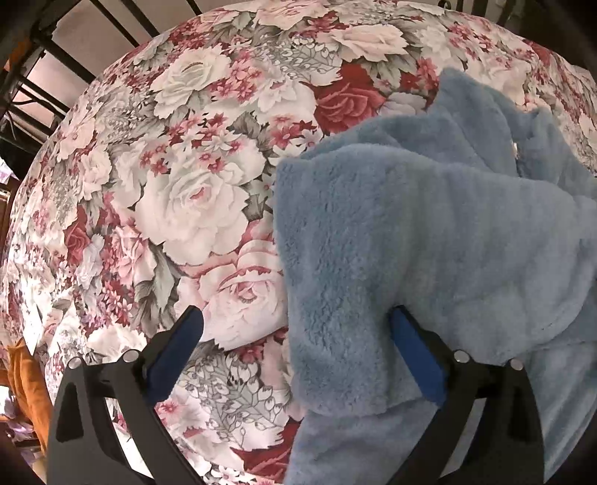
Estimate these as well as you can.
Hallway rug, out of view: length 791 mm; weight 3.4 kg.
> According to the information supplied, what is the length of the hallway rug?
791 mm
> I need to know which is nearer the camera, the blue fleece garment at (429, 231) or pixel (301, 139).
blue fleece garment at (429, 231)
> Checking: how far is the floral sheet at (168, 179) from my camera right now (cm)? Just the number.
16.7
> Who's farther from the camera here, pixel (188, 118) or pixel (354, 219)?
pixel (188, 118)
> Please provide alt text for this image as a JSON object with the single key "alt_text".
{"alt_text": "A soft blue fleece garment lies folded on floral fabric, with dark gripper fingers in the foreground."}
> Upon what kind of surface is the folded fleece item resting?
It is resting on a surface covered with fabric in a floral pattern.
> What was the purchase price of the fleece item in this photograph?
The purchase price cannot be determined from the photograph.
